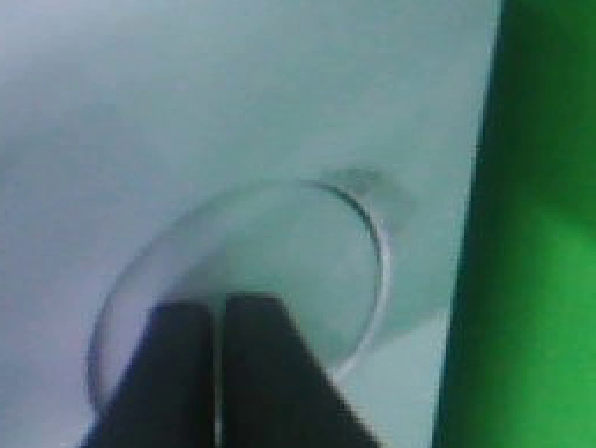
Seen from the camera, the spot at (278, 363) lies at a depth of 0.10 m.
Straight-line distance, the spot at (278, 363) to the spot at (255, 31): 0.03 m.
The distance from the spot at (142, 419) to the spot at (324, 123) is 0.03 m.
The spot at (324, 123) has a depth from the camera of 0.11 m.
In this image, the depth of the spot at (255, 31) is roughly 0.10 m.
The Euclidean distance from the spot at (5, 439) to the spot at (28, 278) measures 0.02 m.
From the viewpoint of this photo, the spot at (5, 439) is 0.11 m away.
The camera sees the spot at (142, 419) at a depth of 0.09 m.
